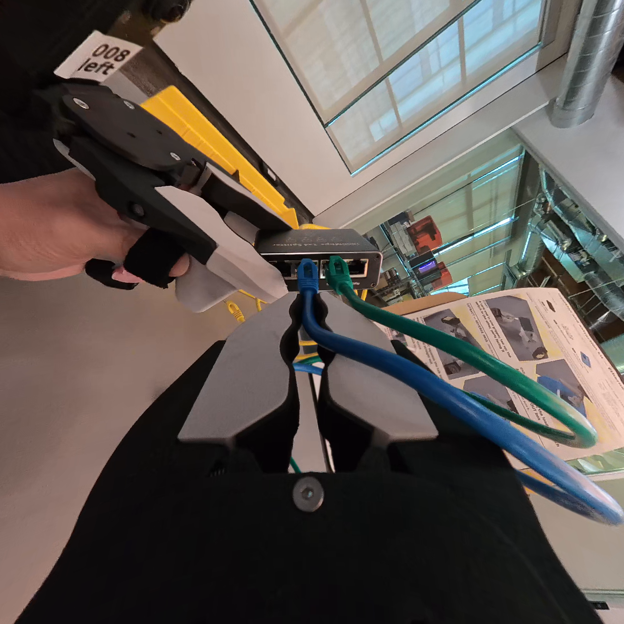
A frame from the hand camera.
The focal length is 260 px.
which is deeper the switch near (320, 260) or point (599, 333)
Answer:
point (599, 333)
Give the depth of point (400, 190) relative to the camera. Give it in m. Just the number.
Answer:
3.13
Can you tell if point (504, 216) is closer to the camera than point (339, 187)?
Answer:
no
